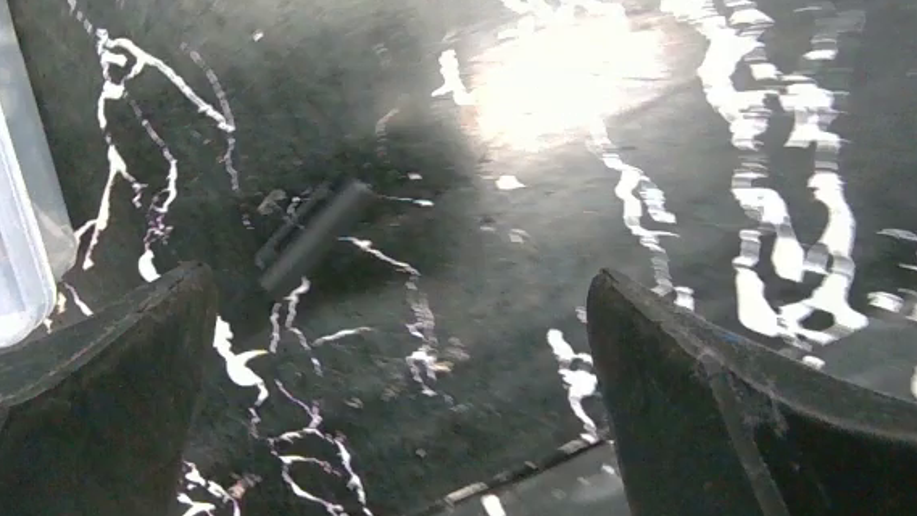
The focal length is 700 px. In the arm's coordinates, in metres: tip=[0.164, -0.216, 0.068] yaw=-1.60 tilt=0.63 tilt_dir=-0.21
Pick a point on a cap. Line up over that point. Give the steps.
Cap: pixel (311, 236)
Spot straight below the gripper: (375, 208)
Offset right in the picture ≈ -0.019 m
Offset up in the picture ≈ -0.008 m
Picture right, in the arm's axes = (cos(yaw), sin(yaw)) = (cos(-1.60), sin(-1.60)) = (-0.029, -1.000)
Picture up, in the arm's axes = (-sin(yaw), cos(yaw)) = (1.000, -0.029)
Move = offset right · picture right + offset up · picture up = -0.019 · (-0.029, -1.000) + (-0.008) · (1.000, -0.029) = (-0.007, 0.019) m
New position = tip + move = (0.164, -0.216) + (-0.007, 0.019) = (0.157, -0.197) m
Length of the move = √((-0.007)² + 0.019²) = 0.02025 m
Lined up before the move (within 0.02 m)? 0.02025 ≥ 0.02, so no
